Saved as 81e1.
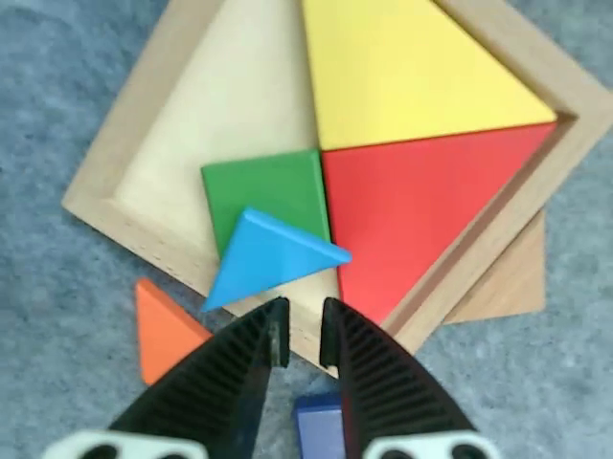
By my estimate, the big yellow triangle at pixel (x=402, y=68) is 12.0 centimetres from the camera.
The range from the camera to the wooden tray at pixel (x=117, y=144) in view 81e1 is 12.6 centimetres.
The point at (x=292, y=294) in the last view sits 14.5 centimetres from the camera.
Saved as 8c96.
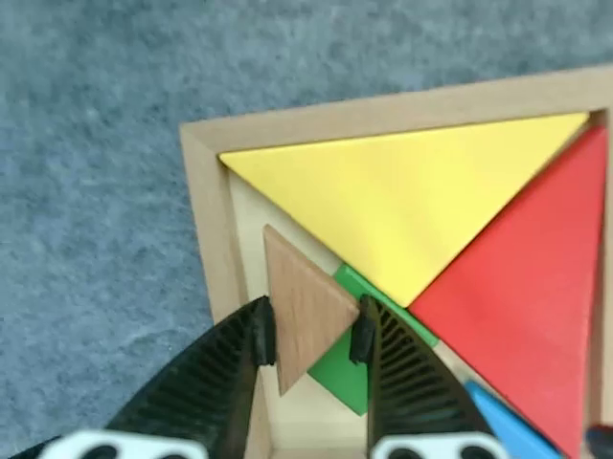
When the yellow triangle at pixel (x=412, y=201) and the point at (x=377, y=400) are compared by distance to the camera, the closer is the point at (x=377, y=400).
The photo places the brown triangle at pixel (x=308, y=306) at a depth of 11.5 centimetres.
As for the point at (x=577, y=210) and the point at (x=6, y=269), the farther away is the point at (x=6, y=269).
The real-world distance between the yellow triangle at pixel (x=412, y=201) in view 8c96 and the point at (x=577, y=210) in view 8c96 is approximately 4.2 centimetres.
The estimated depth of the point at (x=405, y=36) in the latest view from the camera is 11.6 centimetres.
